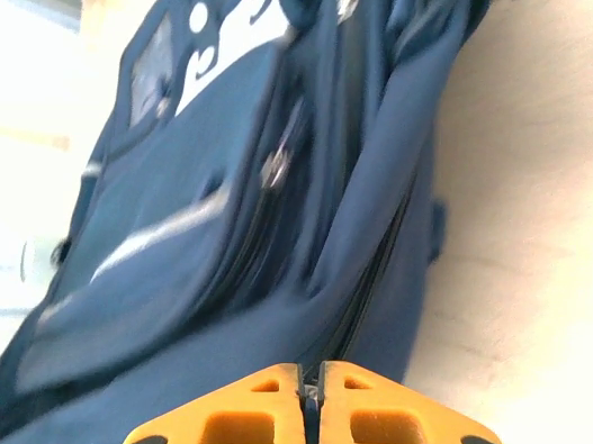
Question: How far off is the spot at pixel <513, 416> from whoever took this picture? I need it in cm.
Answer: 19.7 centimeters

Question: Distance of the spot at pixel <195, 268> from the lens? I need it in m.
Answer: 0.192 meters

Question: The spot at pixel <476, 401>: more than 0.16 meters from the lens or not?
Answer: yes

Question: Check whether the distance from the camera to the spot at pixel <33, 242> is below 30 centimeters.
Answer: no

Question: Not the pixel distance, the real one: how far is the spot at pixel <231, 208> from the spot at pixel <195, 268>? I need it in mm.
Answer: 30 millimeters

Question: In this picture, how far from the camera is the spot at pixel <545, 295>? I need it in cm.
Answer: 19.3 centimeters

